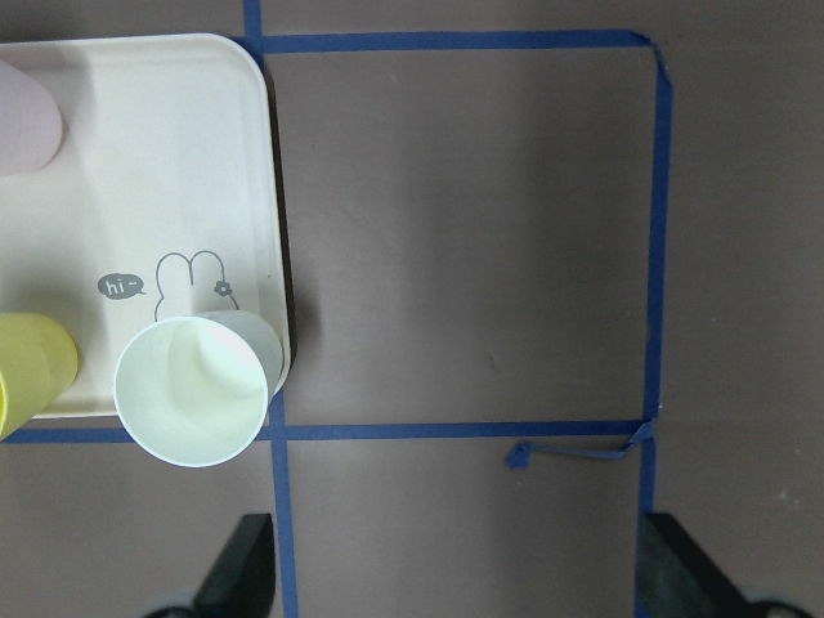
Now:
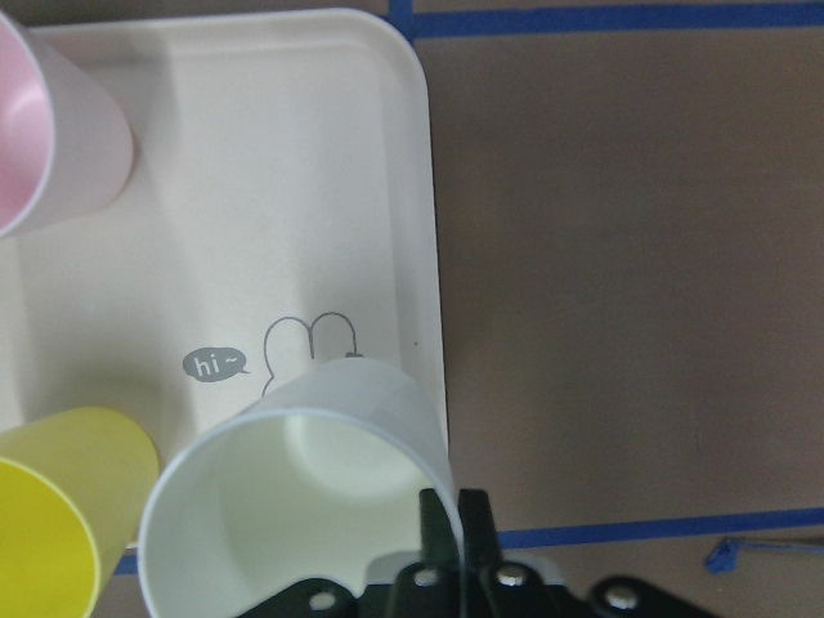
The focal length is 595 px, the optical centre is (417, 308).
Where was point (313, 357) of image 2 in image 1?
[192, 284]
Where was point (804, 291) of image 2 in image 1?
[569, 244]
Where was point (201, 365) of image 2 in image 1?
[111, 286]
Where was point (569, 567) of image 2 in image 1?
[393, 457]
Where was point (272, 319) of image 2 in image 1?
[162, 254]
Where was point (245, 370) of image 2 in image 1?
[142, 291]
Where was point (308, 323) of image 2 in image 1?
[188, 258]
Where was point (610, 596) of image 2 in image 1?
on the gripper
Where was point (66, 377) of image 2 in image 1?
[15, 294]
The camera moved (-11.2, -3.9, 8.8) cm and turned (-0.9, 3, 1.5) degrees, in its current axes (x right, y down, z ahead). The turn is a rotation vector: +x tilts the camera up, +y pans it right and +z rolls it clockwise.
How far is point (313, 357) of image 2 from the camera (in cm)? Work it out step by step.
Match in image 1: (192, 284)
Lens distortion: small
Without the rotation = (192, 284) rotated by (0.9, -3, -1.5) degrees = (155, 280)
Parallax in x = 155 − 313 = -158 px
Pixels from centre = 155 − 417 = -262 px
Depth = (focal length × move right − pixels from centre × move ahead) ÷ parallax = (595 × (-11.2) − (-262) × 8.8) ÷ (-158) = (-6664 − (-2305.6)) ÷ (-158) = -4358.4 ÷ (-158) = 27.6 cm
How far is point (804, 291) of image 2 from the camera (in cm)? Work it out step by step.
Match in image 1: (569, 244)
Lens distortion: small
Without the rotation = (569, 244) rotated by (0.9, -3, -1.5) degrees = (535, 232)
Parallax in x = 535 − 804 = -269 px
Pixels from centre = 535 − 417 = 118 px
Depth = (focal length × move right − pixels from centre × move ahead) ÷ parallax = (595 × (-11.2) − 118 × 8.8) ÷ (-269) = (-6664 − 1038.4) ÷ (-269) = -7702.4 ÷ (-269) = 28.6 cm
